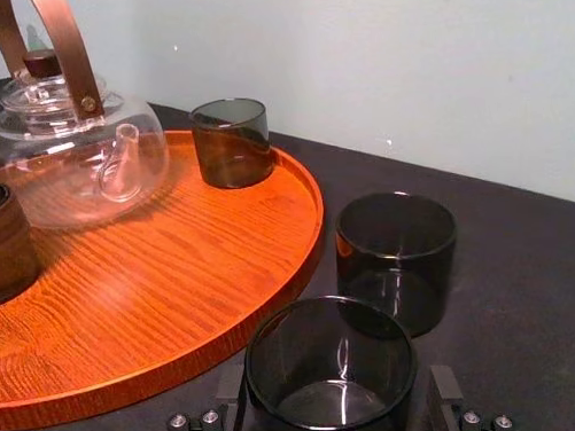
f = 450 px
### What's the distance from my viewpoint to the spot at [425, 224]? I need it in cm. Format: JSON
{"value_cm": 28.3}

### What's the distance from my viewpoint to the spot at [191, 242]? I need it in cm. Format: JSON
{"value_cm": 35.8}

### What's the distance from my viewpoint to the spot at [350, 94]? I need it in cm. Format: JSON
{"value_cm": 48.1}

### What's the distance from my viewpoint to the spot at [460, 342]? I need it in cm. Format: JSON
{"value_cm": 25.2}

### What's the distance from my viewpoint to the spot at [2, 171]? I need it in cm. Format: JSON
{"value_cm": 34.9}

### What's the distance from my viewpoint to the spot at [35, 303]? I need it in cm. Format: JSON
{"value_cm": 30.8}

